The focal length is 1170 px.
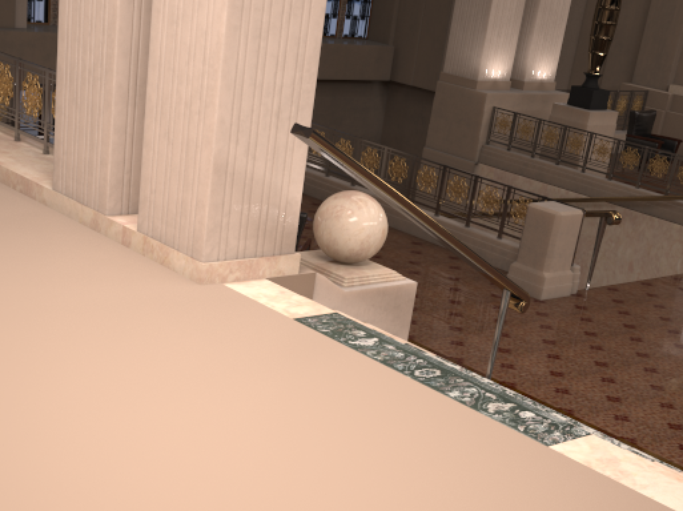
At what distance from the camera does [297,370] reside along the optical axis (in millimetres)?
5719

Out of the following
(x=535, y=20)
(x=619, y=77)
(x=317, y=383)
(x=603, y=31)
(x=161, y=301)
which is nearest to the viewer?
(x=317, y=383)

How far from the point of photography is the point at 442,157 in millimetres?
18119

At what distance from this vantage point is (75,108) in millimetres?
7739

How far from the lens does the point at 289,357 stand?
5883mm

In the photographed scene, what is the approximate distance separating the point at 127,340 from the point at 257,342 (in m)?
0.67

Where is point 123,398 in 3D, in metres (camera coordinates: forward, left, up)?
(5.09, 0.96, -0.62)

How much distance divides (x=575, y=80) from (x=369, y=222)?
1534 cm

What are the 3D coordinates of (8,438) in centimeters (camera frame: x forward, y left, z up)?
(454, 132, -71)

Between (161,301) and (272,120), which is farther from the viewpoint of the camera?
(272,120)

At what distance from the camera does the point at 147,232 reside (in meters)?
7.25

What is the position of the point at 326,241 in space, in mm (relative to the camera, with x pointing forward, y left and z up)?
(7956, 100, 86)

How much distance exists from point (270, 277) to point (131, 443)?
2.65 metres

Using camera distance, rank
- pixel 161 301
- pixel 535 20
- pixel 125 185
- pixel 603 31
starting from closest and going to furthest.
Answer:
pixel 161 301
pixel 125 185
pixel 603 31
pixel 535 20

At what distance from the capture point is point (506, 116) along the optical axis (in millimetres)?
17462

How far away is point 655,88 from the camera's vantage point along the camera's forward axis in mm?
21053

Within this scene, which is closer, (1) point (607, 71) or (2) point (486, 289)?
(2) point (486, 289)

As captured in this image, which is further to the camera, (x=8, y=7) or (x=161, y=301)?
(x=8, y=7)

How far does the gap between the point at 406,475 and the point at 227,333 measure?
1700 mm

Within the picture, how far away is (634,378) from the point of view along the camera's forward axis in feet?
30.6

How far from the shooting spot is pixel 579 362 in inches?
375

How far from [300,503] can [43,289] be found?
262 cm

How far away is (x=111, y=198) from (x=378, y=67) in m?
18.2
